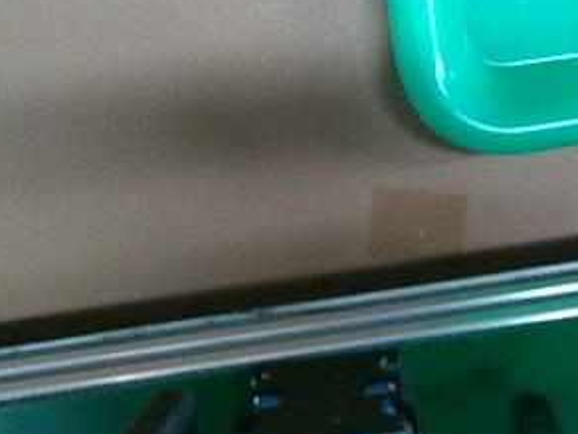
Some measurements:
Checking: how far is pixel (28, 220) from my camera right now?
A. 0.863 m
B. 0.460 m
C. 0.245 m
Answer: C.
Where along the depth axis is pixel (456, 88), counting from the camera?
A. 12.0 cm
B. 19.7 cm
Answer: B.
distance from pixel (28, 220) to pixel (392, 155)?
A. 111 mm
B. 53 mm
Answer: A.
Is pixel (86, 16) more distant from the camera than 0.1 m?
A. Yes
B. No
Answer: A.
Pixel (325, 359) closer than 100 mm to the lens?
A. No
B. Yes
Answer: A.
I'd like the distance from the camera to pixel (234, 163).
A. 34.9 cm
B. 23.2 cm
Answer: B.
